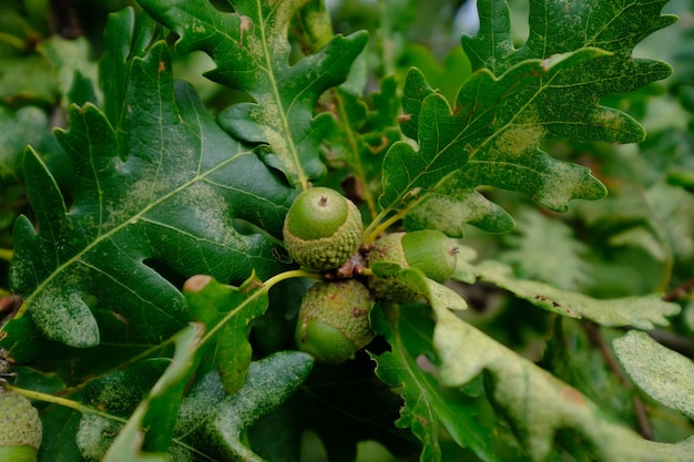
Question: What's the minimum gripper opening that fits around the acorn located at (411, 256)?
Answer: 1.5 cm

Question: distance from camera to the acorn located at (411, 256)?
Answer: 22.1 cm

